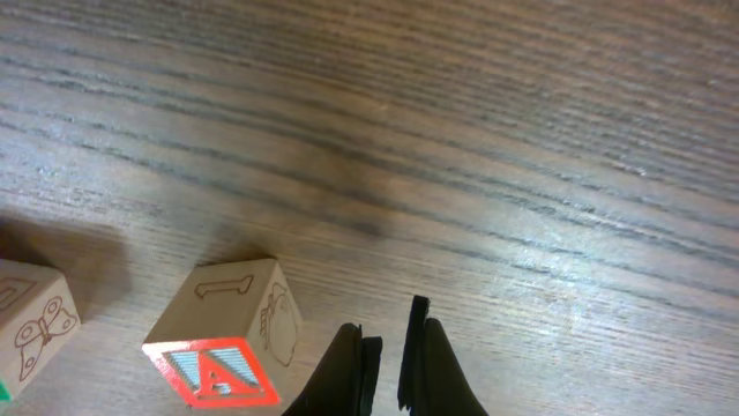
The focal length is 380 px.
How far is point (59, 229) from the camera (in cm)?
11.7
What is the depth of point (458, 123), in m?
0.090
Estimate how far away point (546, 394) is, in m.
0.146
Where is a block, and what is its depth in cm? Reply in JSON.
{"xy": [222, 340], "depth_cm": 9.5}
